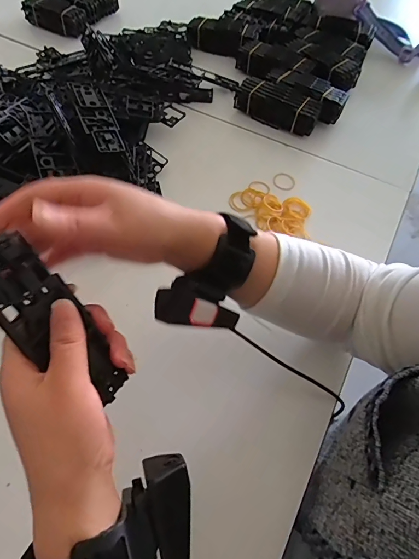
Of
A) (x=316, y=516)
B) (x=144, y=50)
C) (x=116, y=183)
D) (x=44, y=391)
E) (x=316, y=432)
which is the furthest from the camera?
(x=144, y=50)

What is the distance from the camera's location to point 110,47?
1.992ft

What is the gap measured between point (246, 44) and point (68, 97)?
0.34 metres

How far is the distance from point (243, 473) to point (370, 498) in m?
0.16

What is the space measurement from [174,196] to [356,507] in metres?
0.45

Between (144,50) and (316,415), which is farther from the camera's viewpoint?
(144,50)

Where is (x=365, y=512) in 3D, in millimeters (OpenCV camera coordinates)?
(98, 147, 266)

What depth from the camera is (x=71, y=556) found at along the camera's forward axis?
0.686ft

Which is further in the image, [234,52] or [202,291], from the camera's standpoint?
[234,52]

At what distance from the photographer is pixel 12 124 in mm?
458

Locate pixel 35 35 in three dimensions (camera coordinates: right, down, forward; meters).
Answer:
(-0.341, -0.479, 0.697)

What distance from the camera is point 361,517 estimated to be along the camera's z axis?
267 millimetres

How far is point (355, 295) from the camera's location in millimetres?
338

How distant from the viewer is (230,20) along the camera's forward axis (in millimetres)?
648

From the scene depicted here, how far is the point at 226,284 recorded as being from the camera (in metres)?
0.31

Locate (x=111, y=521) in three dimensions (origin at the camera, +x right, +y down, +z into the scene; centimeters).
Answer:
(-5.5, 13.4, 22.6)

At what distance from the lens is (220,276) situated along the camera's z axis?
0.999ft

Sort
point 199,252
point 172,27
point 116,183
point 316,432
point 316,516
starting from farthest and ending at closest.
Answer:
1. point 172,27
2. point 316,432
3. point 316,516
4. point 199,252
5. point 116,183

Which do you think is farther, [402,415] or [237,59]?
[237,59]

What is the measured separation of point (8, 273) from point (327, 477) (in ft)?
0.99

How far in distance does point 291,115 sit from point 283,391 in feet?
1.28

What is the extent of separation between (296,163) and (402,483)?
1.492ft

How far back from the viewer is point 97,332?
262 mm
